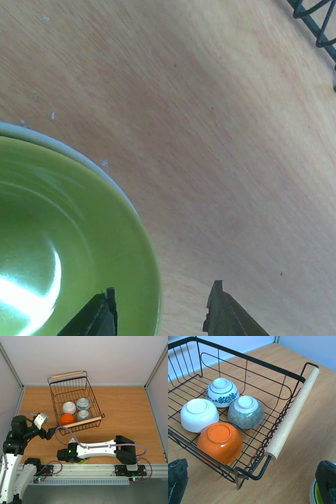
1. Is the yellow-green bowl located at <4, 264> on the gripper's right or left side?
left
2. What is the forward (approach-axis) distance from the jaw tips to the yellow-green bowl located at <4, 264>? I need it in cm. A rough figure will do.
4 centimeters
